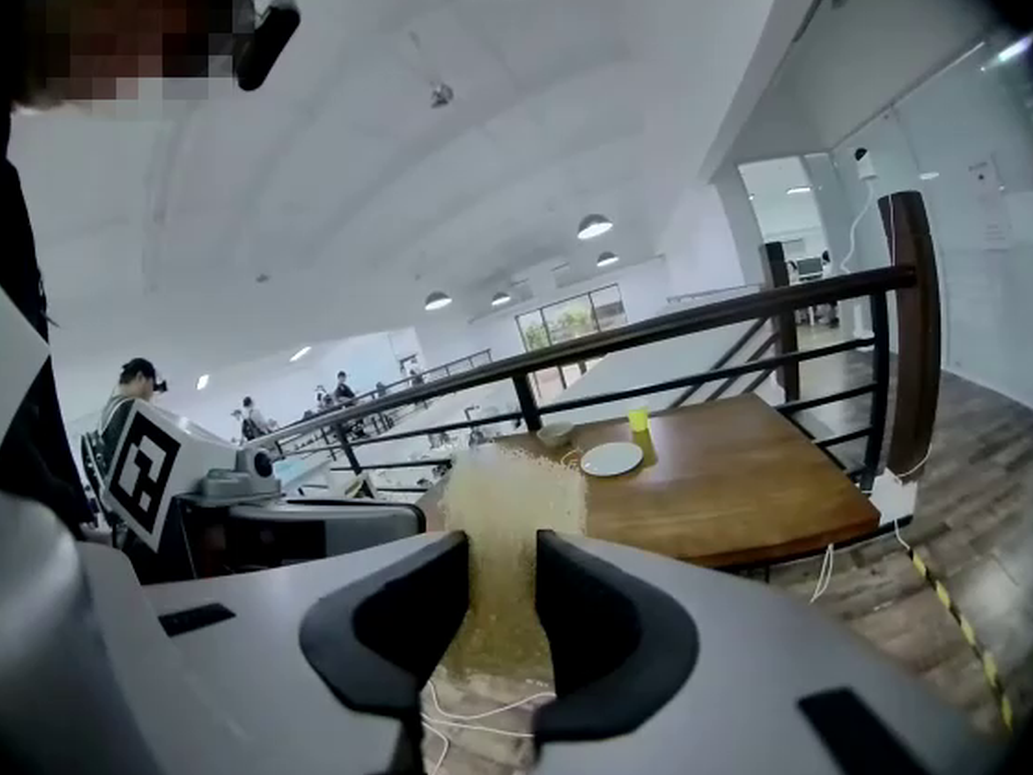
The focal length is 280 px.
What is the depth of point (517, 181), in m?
3.793
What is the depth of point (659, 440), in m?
0.695
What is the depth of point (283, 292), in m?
3.742
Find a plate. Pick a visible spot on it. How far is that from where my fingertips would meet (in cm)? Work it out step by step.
Where the fingertips would meet: at (484, 523), depth ≈ 10.7 cm
Plate: at (617, 458), depth ≈ 67.5 cm
Forward = object depth - fingertip depth = 67.5 - 10.7 = 56.8 cm
Right of the fingertips ≈ 30.2 cm
Down from the fingertips ≈ 11.6 cm
Total distance = sqrt(forward^2 + right^2 + down^2) = sqrt(56.8^2 + 30.2^2 + 11.6^2) = 65.4 cm
